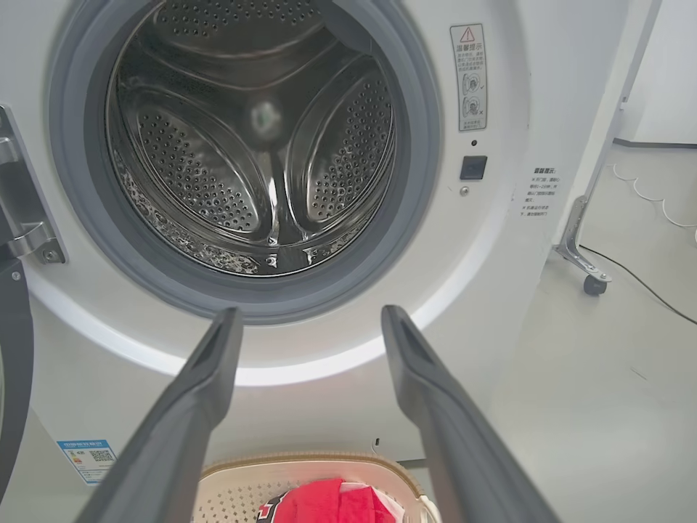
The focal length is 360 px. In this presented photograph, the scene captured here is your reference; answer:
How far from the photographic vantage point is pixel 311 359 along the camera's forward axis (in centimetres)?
39.1

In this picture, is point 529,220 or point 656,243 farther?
point 656,243

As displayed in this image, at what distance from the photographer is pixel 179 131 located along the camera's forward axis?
552 mm

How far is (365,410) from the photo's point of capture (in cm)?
42.6

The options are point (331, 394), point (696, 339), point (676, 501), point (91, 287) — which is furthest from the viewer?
point (696, 339)

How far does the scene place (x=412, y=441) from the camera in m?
0.47

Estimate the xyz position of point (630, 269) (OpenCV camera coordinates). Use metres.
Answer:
(0.799, 0.022, 1.087)

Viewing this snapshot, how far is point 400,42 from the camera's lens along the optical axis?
0.25 metres

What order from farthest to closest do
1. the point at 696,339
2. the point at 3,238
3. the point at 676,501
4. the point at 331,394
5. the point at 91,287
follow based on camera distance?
the point at 696,339 > the point at 676,501 > the point at 331,394 > the point at 91,287 > the point at 3,238

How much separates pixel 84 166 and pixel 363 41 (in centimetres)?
24.1

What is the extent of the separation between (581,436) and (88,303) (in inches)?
28.37

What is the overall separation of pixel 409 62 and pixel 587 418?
2.157 ft

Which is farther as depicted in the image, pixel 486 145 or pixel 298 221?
pixel 298 221

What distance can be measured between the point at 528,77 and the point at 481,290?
18.6 centimetres

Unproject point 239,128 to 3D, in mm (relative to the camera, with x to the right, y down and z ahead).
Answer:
(-180, -221, 570)

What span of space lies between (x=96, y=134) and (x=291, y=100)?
13.80 inches

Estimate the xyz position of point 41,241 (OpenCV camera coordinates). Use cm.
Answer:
(-25.7, -1.6, 26.5)

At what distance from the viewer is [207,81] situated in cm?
52.2

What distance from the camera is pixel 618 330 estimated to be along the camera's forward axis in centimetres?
85.2

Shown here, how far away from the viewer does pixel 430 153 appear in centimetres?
29.6

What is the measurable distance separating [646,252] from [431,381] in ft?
4.71

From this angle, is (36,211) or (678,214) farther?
(678,214)

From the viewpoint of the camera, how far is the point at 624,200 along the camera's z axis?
156.0 centimetres
